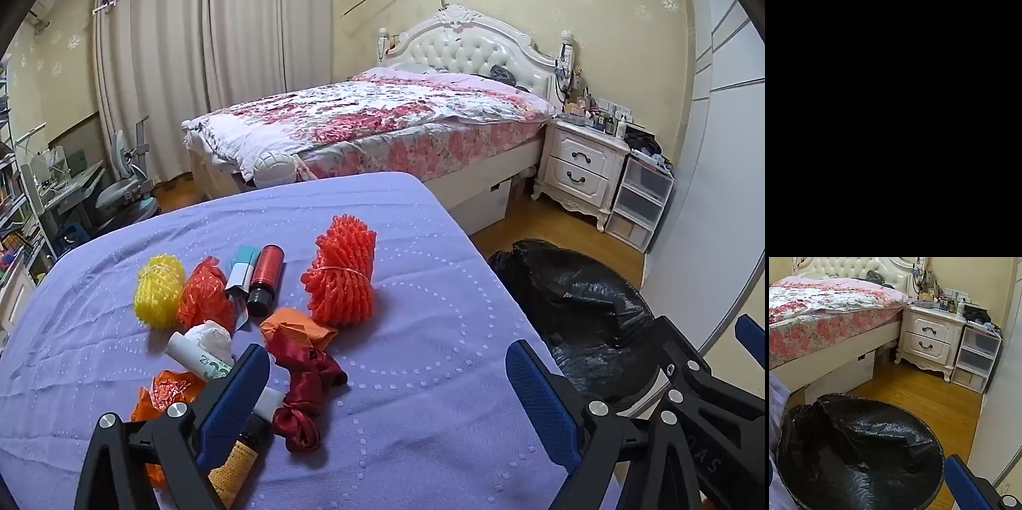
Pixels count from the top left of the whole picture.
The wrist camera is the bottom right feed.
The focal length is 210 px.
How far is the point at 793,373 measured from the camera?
90.3 centimetres

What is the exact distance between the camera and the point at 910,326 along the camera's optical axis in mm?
1761

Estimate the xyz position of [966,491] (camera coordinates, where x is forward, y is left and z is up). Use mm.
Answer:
(83, -35, -48)

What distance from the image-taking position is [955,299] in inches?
74.77

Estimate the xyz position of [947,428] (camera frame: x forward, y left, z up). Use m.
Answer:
(1.282, -0.339, -0.279)

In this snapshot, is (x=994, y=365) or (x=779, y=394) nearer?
(x=779, y=394)

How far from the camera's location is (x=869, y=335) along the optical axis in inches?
55.53

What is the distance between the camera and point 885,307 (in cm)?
142.8

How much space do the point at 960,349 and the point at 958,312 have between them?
0.353m

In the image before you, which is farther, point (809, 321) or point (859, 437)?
point (809, 321)

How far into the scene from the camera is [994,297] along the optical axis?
5.750ft

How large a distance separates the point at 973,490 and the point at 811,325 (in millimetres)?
969

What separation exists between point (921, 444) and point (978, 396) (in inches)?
59.84

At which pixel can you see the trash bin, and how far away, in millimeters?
(858, 458), 402 millimeters

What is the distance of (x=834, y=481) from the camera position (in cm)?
36.0

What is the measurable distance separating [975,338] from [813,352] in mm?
1294

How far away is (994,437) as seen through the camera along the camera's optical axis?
0.702 m

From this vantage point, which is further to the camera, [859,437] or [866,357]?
[866,357]
